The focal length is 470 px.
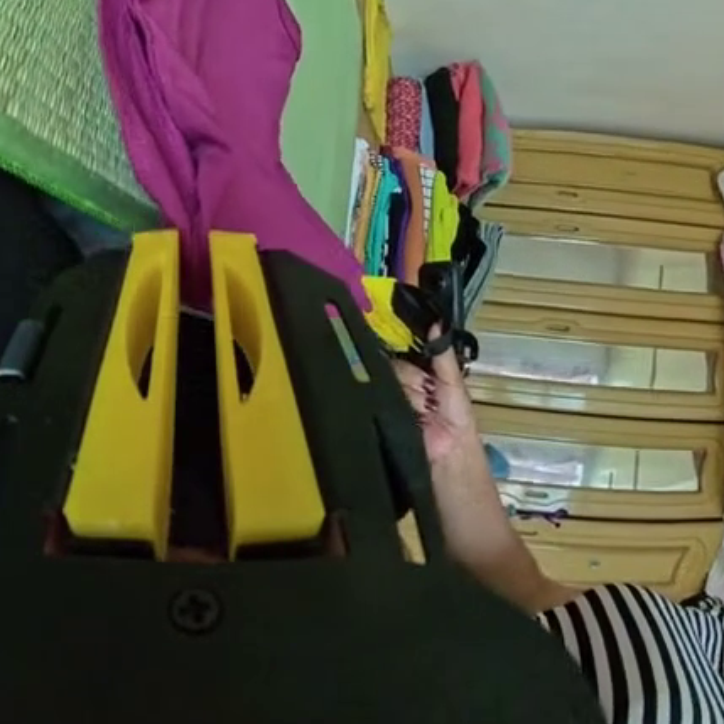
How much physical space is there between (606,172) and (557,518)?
1371mm

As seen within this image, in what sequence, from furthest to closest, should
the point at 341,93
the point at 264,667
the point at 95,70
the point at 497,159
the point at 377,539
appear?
the point at 497,159 > the point at 341,93 > the point at 95,70 > the point at 377,539 > the point at 264,667

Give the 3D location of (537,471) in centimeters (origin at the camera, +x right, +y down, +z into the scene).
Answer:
(71.1, 44.4, 189.6)

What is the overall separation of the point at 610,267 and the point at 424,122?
987 mm

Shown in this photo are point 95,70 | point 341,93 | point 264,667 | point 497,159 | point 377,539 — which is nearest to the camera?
point 264,667

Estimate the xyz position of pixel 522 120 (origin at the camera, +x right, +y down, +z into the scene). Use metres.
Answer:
(0.756, -0.973, 1.886)

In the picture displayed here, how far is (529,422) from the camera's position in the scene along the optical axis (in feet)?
6.240

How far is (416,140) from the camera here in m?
1.453

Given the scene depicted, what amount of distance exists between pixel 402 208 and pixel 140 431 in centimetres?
103.0

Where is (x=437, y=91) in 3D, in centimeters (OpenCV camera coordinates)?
(31.2, -88.6, 147.8)

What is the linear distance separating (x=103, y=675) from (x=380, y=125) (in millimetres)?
1480

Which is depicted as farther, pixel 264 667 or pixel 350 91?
pixel 350 91

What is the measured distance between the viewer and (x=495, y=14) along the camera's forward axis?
49.20 inches

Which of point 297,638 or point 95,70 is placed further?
point 95,70

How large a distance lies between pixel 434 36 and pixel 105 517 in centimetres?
173.5

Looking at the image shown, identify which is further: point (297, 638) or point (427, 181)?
point (427, 181)

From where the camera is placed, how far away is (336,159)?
812 mm

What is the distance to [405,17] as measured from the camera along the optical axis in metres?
1.288

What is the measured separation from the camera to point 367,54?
3.470 feet

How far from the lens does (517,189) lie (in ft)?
6.163

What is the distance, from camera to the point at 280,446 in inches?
3.04

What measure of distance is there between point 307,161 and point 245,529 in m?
0.614

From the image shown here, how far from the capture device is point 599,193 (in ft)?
6.020
